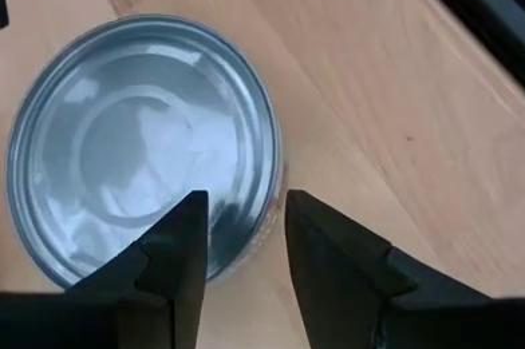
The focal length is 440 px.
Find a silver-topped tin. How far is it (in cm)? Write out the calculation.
Location: (145, 126)
Opposite edges: (7, 156), (280, 141)
Span in the image = sqrt((280 - 7)**2 + (156 - 141)**2) = 273 px
True span ~ 8.4 cm
Distance = focal length * true span / span in the image = 440 * 8.4 / 273 = 13.5 cm
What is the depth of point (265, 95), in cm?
12.2
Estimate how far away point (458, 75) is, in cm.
13.7
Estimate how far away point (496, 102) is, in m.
0.13
